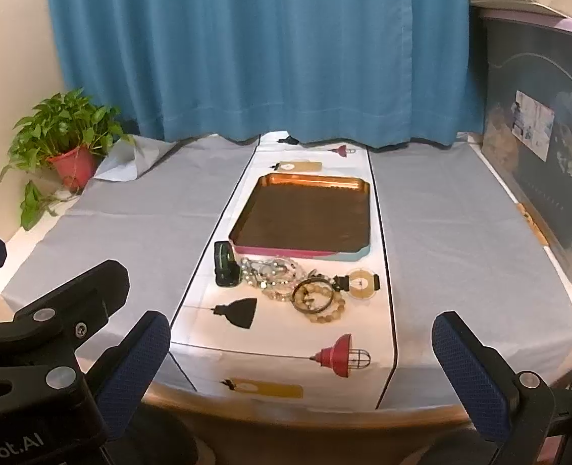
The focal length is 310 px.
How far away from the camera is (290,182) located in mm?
724

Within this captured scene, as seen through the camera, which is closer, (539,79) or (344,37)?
(539,79)

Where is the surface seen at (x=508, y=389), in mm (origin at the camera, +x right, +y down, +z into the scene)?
(62, 45, 63)

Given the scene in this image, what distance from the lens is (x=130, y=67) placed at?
2.442ft

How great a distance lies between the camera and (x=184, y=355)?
1.361 feet

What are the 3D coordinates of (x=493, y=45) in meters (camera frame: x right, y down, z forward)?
(0.535, -0.482, 0.563)

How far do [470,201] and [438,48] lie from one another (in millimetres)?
406

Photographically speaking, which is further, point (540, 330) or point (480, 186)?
point (480, 186)

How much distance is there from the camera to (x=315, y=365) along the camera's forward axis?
0.38 m

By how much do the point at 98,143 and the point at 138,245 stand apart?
0.39 m

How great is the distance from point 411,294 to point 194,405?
2.005 feet

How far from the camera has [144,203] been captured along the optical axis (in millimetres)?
712

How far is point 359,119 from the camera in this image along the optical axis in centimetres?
77.2

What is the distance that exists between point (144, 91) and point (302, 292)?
77.7cm

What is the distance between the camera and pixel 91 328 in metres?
0.08

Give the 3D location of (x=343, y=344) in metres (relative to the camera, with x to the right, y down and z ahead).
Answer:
(0.075, 0.150, 0.391)

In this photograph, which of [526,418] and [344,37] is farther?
[344,37]

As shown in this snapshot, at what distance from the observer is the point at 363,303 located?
0.44 meters

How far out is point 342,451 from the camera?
661mm

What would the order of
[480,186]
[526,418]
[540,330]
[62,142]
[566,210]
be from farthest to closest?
[62,142]
[480,186]
[566,210]
[540,330]
[526,418]

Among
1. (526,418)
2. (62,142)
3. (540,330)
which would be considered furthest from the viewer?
(62,142)

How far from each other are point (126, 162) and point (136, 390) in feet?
2.96

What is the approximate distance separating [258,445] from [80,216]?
77.3 cm
